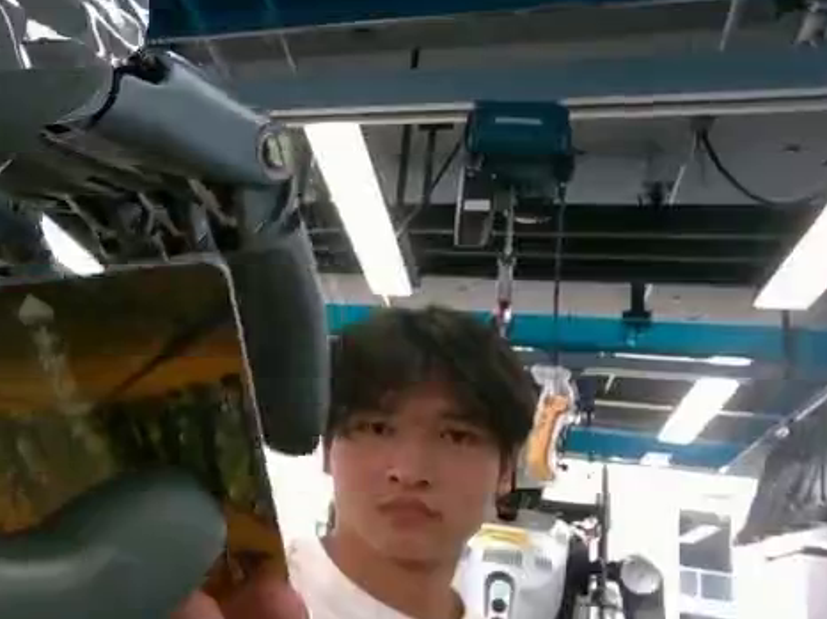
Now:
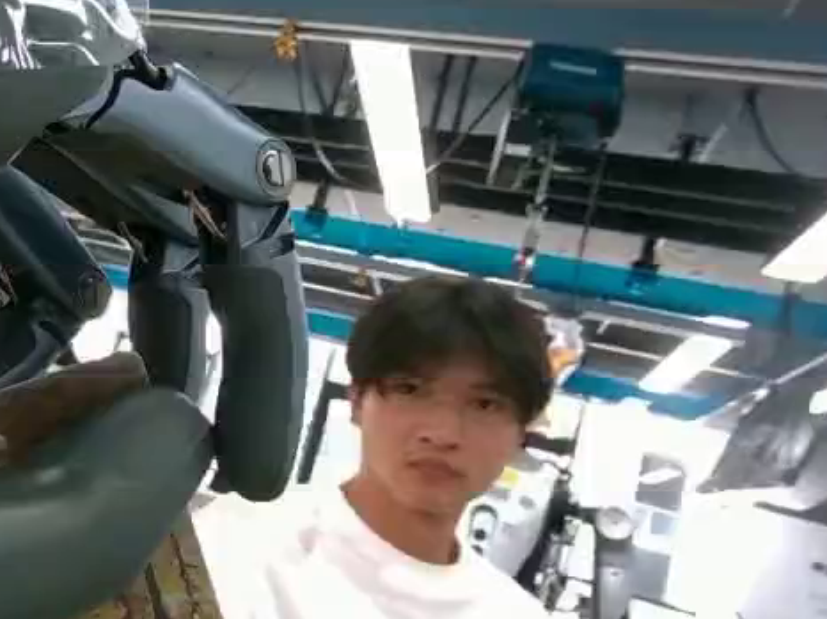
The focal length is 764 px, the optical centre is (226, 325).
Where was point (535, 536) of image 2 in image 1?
[557, 600]
